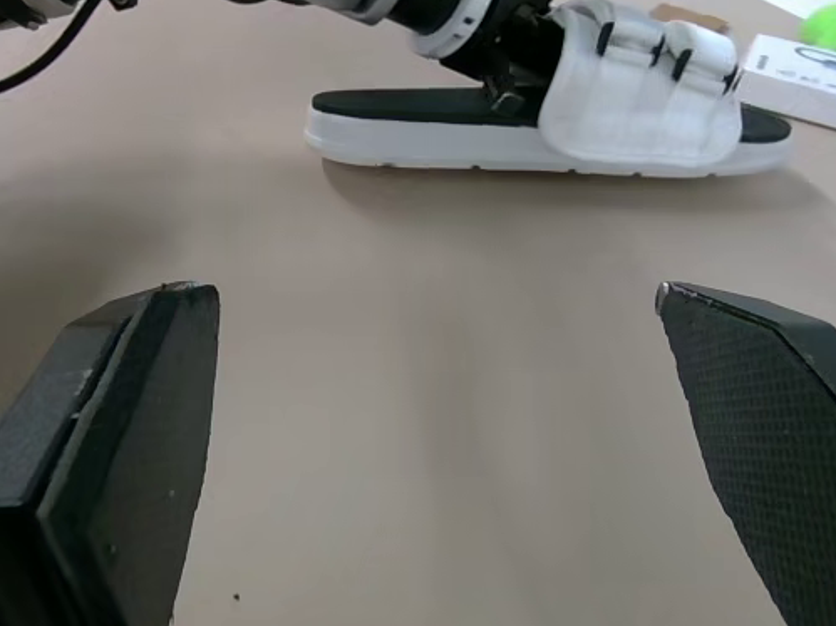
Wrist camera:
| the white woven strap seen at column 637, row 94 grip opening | 6.8cm. |
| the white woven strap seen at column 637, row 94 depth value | 31.7cm. |
